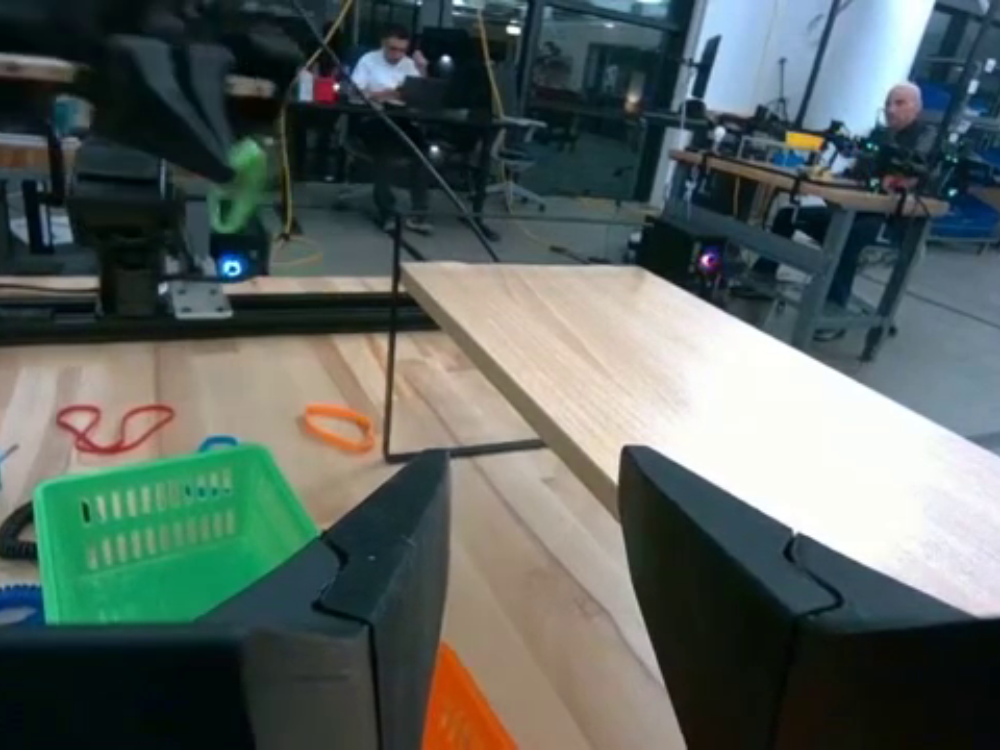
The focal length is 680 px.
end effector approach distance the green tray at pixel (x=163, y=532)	0.21 m.
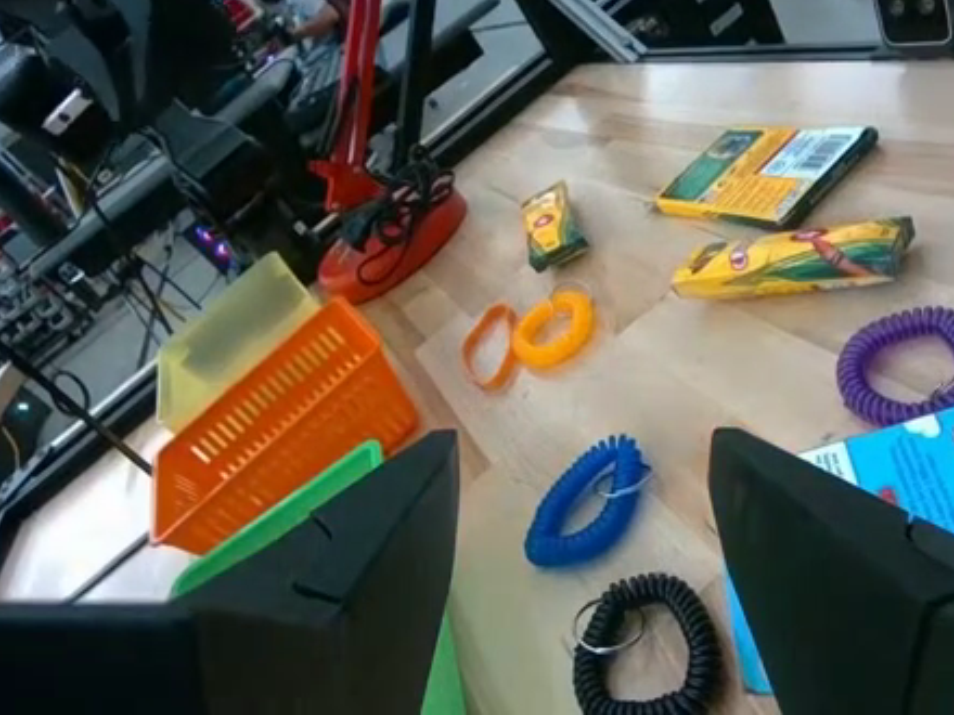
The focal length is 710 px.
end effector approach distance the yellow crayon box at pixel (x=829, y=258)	0.17 m.
